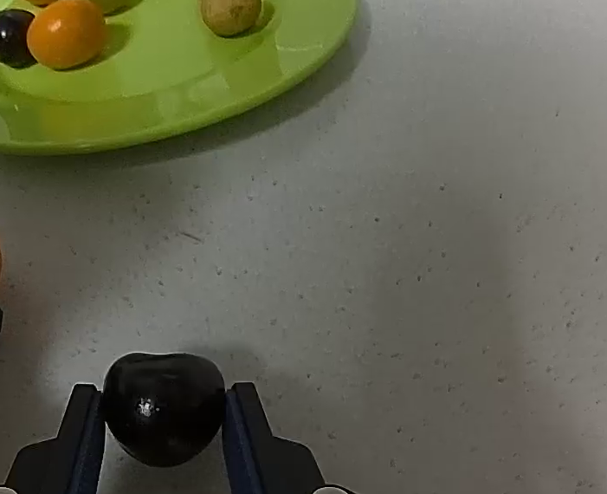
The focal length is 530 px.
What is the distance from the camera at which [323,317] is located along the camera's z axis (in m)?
0.151

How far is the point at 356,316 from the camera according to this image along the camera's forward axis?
15.2 centimetres

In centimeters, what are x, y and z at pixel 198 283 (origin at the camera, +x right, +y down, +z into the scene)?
(-3.1, 1.1, 15.6)

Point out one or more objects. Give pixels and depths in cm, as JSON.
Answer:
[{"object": "dark plum", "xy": [164, 407], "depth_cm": 10.3}, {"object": "plate", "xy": [294, 68], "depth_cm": 18.5}]

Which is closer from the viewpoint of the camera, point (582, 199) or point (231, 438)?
point (231, 438)

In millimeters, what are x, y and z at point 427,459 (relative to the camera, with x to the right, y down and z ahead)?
(34, 54, 129)

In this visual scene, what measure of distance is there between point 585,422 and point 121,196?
0.544 feet

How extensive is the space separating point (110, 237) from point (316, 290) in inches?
2.67

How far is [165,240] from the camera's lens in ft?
0.538

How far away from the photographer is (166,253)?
16.1 centimetres

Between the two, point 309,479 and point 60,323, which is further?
point 60,323

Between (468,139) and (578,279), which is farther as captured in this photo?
(468,139)

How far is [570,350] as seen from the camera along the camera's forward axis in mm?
148

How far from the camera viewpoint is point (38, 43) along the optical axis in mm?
194

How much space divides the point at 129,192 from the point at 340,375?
9.4 centimetres

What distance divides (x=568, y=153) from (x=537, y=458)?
0.399 feet

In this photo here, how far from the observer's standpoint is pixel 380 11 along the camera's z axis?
0.816ft

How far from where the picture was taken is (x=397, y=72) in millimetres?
219
